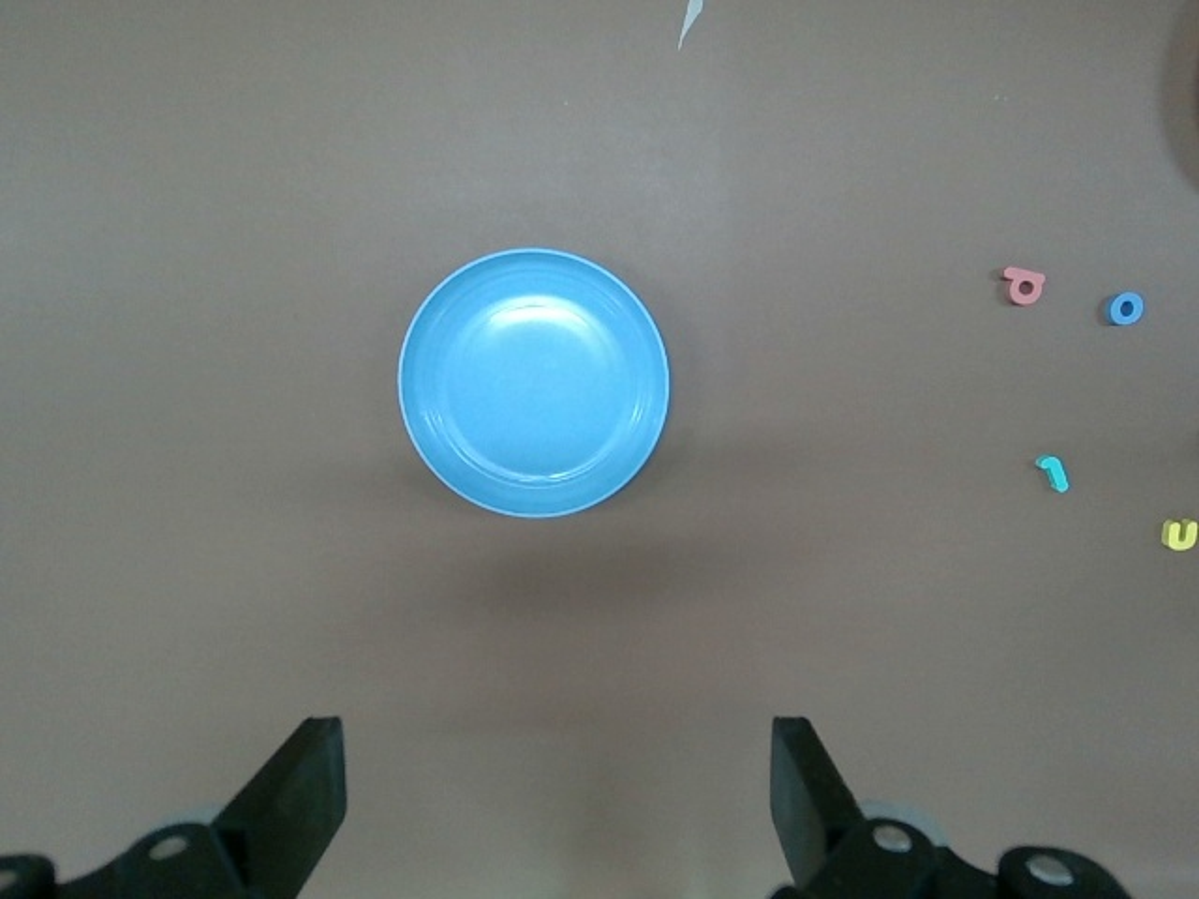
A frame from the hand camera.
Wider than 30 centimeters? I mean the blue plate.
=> No
